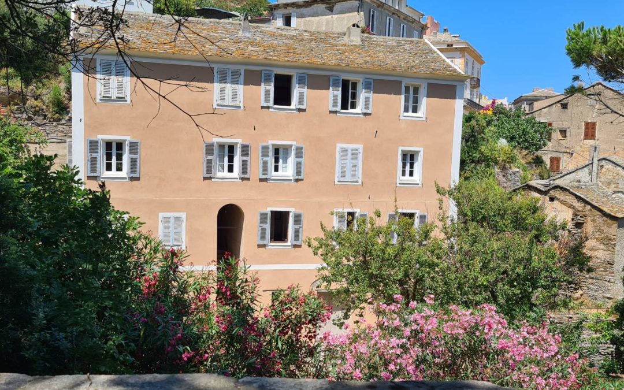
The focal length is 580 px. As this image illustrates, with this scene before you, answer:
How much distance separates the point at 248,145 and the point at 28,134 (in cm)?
747

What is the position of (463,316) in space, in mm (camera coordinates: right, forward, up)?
(1903, 7328, -1536)

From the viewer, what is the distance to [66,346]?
456 cm

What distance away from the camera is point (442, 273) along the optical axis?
12656 mm

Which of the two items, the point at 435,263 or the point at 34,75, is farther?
the point at 435,263

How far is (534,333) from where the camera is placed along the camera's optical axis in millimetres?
8031

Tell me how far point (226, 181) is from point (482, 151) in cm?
1415

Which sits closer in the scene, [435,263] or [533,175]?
[435,263]

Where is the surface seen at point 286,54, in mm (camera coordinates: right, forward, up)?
(-936, 21672, 5251)

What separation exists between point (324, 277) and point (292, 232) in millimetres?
7187

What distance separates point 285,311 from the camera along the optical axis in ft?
24.1

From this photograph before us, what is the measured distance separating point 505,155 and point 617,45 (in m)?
19.7

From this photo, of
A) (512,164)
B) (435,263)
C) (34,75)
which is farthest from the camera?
(512,164)

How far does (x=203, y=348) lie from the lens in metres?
6.44

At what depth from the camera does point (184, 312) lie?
6.89 meters

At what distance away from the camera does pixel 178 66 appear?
20.2 meters

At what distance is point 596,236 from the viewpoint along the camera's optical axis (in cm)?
1884

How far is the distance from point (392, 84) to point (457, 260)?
1141 cm

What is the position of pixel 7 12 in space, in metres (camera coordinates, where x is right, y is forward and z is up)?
(-10.20, 19.52, 6.12)

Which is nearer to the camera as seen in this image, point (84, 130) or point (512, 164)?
point (84, 130)

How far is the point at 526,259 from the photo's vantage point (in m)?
12.1

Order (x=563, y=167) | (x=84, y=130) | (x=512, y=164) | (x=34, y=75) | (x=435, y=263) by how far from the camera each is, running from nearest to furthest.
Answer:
(x=34, y=75)
(x=435, y=263)
(x=84, y=130)
(x=512, y=164)
(x=563, y=167)

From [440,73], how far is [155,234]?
12470 mm
